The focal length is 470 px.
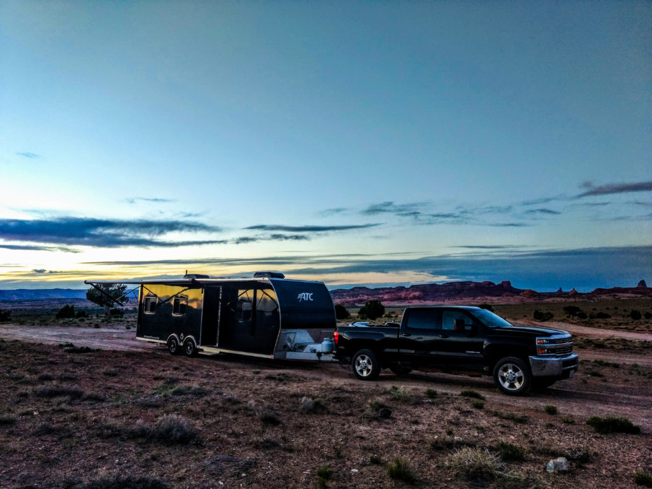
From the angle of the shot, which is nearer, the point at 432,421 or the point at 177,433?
the point at 177,433

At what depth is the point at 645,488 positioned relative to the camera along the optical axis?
5.83 meters

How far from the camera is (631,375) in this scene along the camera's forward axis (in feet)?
51.3

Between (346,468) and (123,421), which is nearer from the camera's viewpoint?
(346,468)

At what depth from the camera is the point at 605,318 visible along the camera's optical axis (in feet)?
202

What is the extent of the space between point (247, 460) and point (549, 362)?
7.62 meters

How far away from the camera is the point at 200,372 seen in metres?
14.6

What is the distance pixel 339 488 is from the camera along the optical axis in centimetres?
578

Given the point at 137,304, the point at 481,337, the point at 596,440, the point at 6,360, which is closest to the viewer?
the point at 596,440

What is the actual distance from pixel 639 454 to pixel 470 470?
114 inches

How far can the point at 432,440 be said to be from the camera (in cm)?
760

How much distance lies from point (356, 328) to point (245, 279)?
15.9 feet

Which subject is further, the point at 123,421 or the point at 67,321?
the point at 67,321

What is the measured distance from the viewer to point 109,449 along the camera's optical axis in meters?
6.93

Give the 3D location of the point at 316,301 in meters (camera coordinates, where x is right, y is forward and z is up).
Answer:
(-0.35, 16.92, -2.04)

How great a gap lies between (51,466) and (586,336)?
116 ft

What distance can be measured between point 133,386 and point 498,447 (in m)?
8.74

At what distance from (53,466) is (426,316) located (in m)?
9.34

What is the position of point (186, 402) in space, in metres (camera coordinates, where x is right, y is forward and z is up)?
(-2.92, 9.95, -3.32)

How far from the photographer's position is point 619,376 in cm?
1538

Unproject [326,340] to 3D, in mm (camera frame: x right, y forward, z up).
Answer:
(32, 16078, -3254)

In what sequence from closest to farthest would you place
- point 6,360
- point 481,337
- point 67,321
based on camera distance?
1. point 481,337
2. point 6,360
3. point 67,321

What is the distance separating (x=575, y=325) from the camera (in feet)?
159
